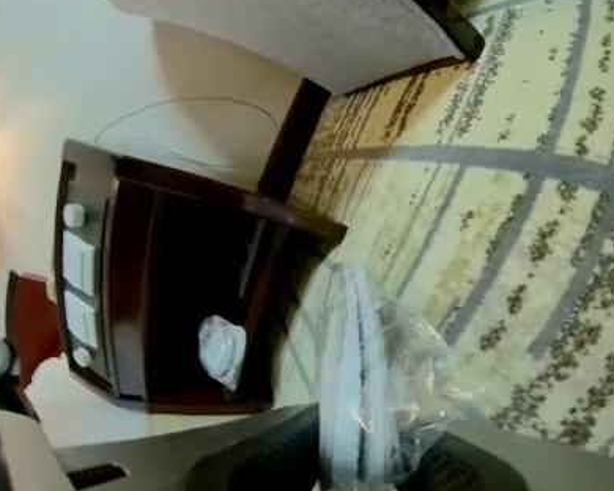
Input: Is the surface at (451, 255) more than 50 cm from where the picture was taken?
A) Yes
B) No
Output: B
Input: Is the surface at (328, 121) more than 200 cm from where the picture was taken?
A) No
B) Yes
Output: A
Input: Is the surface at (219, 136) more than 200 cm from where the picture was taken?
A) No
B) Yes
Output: A
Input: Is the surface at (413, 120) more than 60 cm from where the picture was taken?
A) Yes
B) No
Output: B
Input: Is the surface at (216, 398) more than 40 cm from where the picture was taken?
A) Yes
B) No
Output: A
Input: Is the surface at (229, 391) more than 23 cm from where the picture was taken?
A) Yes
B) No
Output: A
